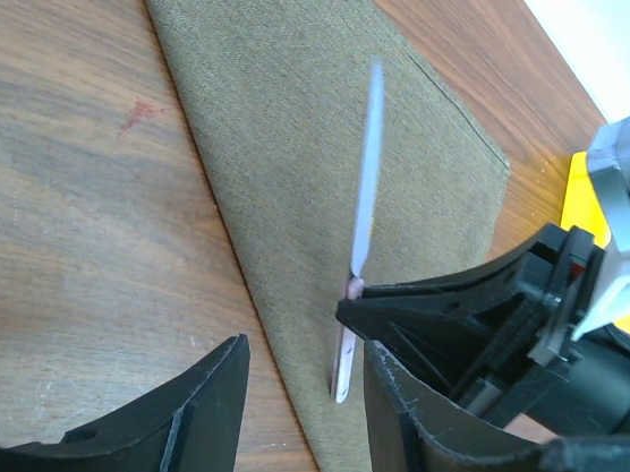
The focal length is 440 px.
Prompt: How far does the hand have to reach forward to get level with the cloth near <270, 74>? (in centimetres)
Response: 19.2 centimetres

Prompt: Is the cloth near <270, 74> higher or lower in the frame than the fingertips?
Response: higher

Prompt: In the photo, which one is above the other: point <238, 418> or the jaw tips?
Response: the jaw tips

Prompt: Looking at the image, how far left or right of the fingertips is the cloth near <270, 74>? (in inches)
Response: left 1.1 inches

